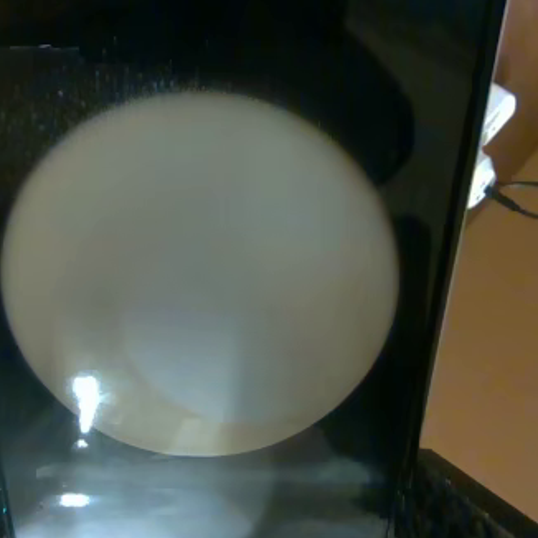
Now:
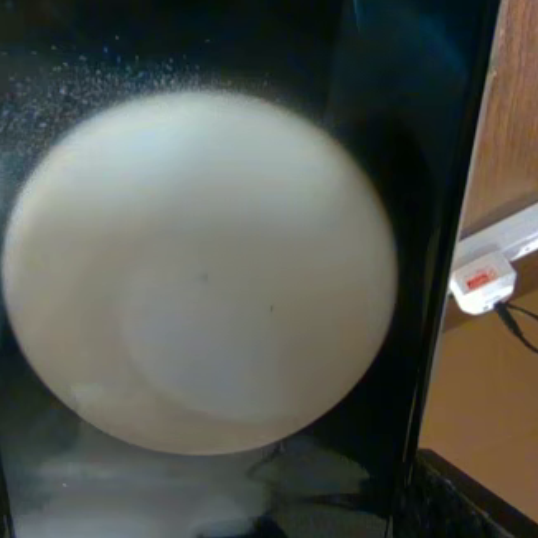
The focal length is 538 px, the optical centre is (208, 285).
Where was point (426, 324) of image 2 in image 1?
on the gripper
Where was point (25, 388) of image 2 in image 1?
moved
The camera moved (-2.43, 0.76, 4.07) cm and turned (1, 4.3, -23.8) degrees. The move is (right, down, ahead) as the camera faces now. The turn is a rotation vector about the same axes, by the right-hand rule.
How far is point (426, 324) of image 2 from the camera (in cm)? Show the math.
Match in image 1: it moves with the camera, so can't triangulate
Depth ~ 7.9 cm
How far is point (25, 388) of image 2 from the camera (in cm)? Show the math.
Match in image 1: it moved, so can't triangulate
Depth ~ 8.3 cm
